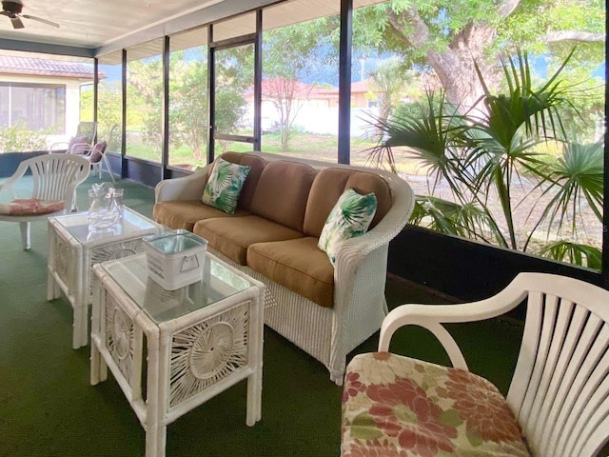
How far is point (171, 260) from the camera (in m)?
1.589
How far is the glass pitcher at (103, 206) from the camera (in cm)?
242.0
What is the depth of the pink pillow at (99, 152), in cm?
655.5
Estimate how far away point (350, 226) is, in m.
2.043
